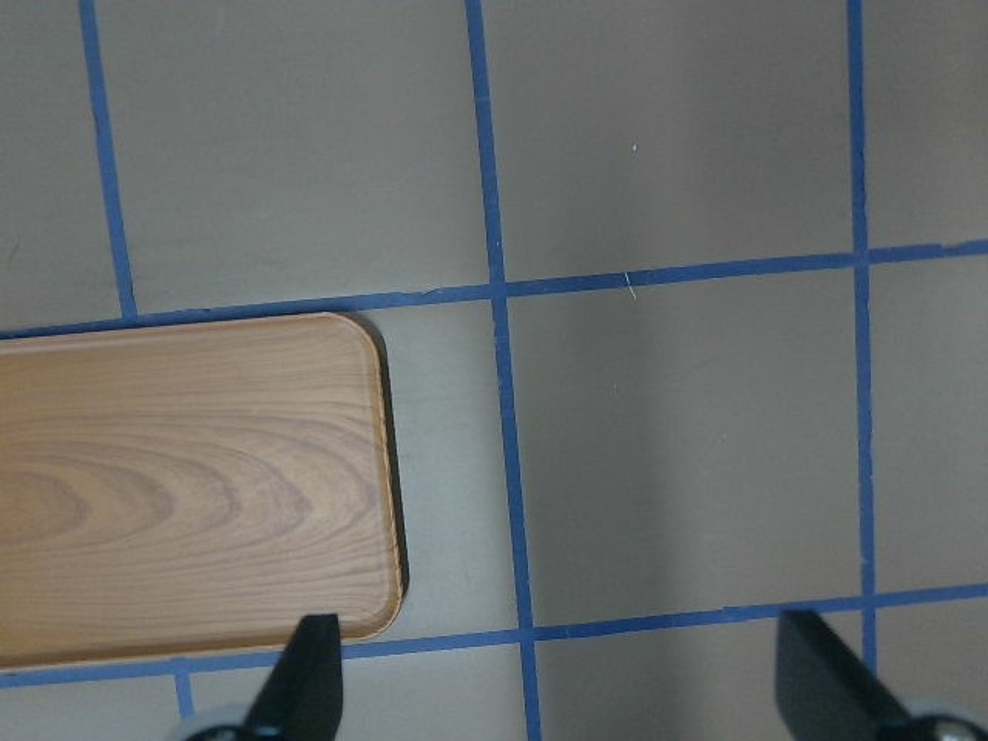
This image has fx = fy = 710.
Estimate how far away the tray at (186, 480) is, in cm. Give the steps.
True size: about 22.5 cm
Opposite edges: (179, 326), (205, 650)
Size in pixels = sqrt((205 - 179)^2 + (650 - 326)^2) = 325 px
Distance from the camera = focal length * true size / size in pixels = 710 * 22.5 / 325 = 49.2 cm
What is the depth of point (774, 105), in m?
0.463
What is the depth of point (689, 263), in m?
0.473
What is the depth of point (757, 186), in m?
0.468
